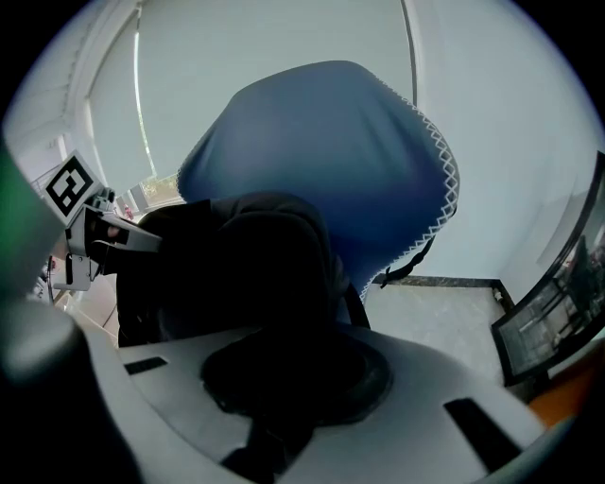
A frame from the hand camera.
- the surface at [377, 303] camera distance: 620 mm
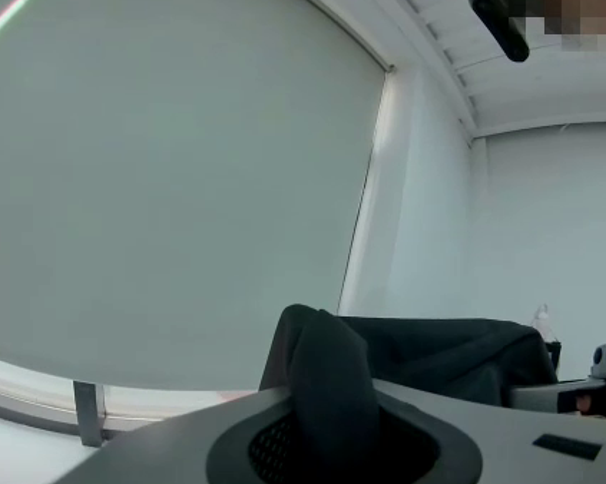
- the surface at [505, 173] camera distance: 1190 mm
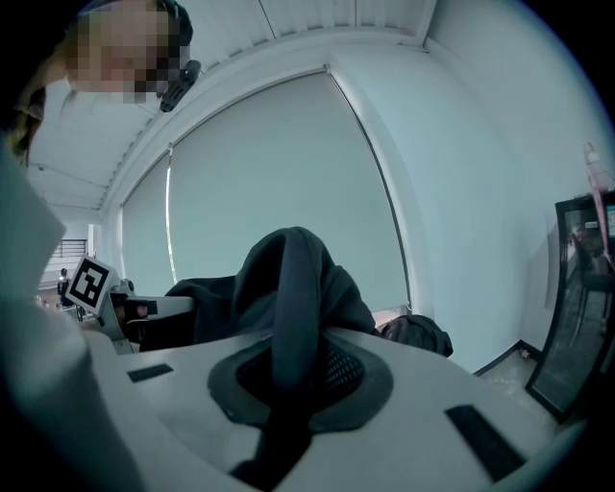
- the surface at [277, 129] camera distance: 761 mm
